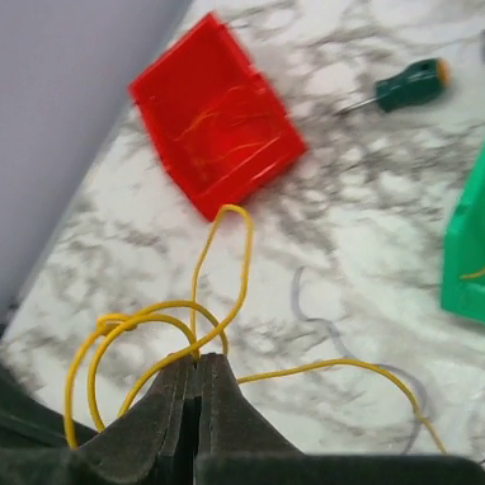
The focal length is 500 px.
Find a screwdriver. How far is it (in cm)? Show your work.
Location: (401, 86)
Edges: (338, 110), (447, 74)
Size in pixels = √((447 − 338)² + (110 − 74)²) = 115 px
Actual size ≈ 10.1 cm
Distance from the camera = focal length × actual size ÷ size in pixels = 500 × 10.1 ÷ 115 = 43.9 cm
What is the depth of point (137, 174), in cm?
60.6
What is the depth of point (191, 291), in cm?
50.6
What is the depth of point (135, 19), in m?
0.668
